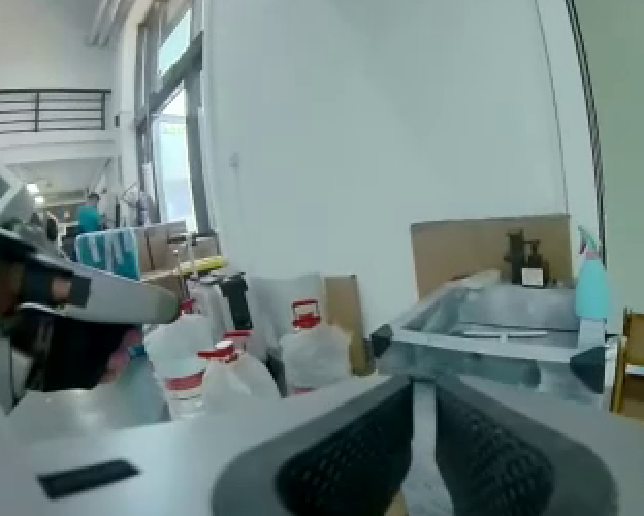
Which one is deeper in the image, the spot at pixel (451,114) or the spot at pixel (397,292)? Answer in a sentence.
The spot at pixel (397,292) is further.
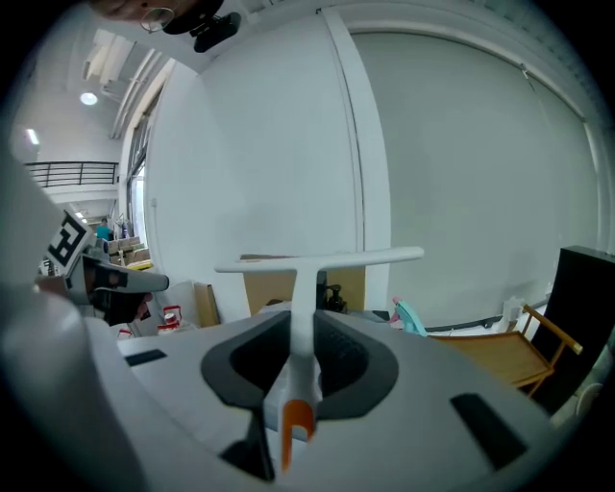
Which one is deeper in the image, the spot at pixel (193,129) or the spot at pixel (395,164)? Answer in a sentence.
The spot at pixel (193,129) is further.
